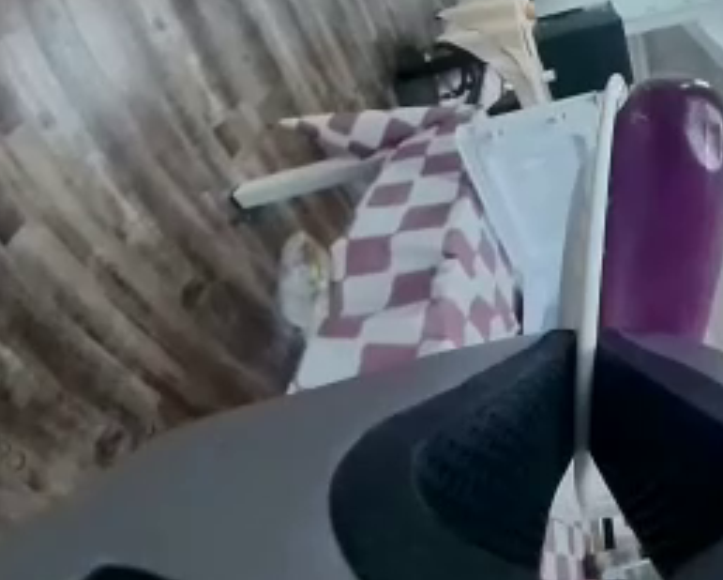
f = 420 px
Question: Between the surface at <198, 268> and the surface at <341, 339>, which is at greater depth? Answer in JSON.
Answer: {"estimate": "surface at <198, 268>"}

Question: Which one is closer to the lens, the surface at <431, 175> or the surface at <378, 94>, in this image? Answer in JSON.
Answer: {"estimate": "surface at <431, 175>"}

Question: Identify whichever of the surface at <504, 170> and the surface at <198, 21> lies farther from the camera. Answer in JSON.
Answer: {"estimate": "surface at <198, 21>"}

Question: Depth of the surface at <434, 229> from the viewer in cm? Answer in JSON.
Answer: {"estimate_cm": 69.2}

